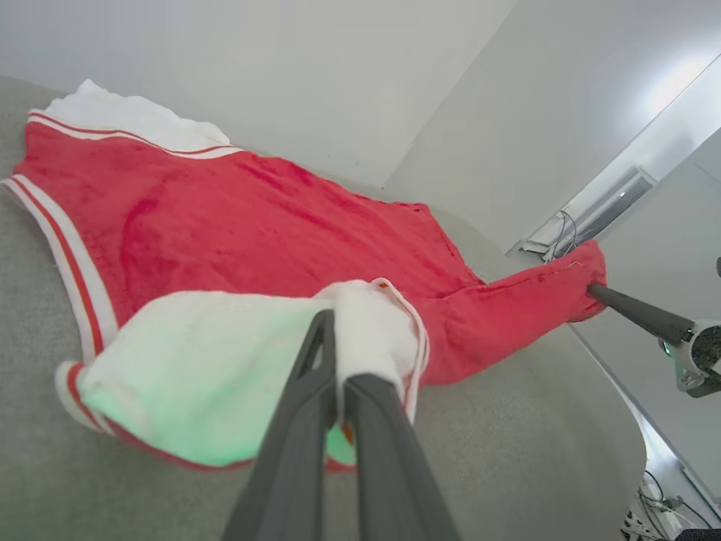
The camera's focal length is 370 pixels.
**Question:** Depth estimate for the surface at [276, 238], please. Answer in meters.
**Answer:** 0.289 m.

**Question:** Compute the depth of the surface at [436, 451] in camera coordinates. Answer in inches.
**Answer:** 9.5 in.

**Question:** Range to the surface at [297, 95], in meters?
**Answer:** 0.546 m.

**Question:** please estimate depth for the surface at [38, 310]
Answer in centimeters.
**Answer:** 15.9 cm.

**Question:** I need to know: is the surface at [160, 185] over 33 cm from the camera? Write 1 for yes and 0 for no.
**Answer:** 0

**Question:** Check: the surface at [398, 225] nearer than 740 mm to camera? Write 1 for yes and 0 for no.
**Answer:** 1

